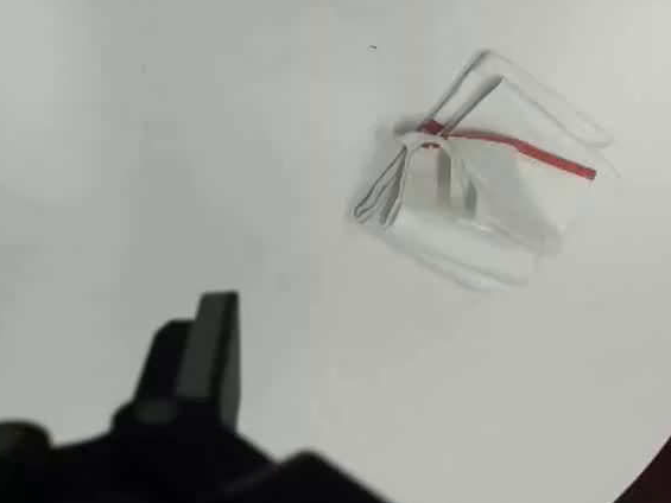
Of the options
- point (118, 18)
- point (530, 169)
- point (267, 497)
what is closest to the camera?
point (267, 497)

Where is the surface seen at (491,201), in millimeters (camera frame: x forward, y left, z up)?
(698, -124, 41)

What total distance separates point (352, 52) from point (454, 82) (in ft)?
0.266

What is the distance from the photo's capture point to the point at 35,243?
689 millimetres

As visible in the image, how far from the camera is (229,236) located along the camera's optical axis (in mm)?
704

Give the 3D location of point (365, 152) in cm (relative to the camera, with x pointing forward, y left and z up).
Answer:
(67.5, -2.3, 7.7)

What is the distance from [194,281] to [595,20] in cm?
37.2

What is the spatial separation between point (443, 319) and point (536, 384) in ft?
0.407

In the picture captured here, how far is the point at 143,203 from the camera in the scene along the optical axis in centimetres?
68.0

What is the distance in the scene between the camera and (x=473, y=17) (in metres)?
0.621

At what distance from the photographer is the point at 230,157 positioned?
66.6cm

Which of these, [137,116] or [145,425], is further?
[137,116]

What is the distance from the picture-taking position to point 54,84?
62.3 centimetres

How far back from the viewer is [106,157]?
656mm

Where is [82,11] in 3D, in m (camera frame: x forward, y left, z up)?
(0.597, 0.176, 0.167)

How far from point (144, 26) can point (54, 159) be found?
0.127m

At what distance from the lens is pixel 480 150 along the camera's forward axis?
0.673m

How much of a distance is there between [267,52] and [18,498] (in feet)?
1.816

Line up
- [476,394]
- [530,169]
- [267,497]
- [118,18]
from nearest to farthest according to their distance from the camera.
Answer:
1. [267,497]
2. [118,18]
3. [530,169]
4. [476,394]

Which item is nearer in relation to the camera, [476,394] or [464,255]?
[464,255]

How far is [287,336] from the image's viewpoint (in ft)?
2.503

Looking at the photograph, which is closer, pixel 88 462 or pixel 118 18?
pixel 88 462

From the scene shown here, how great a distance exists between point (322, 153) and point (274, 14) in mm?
115
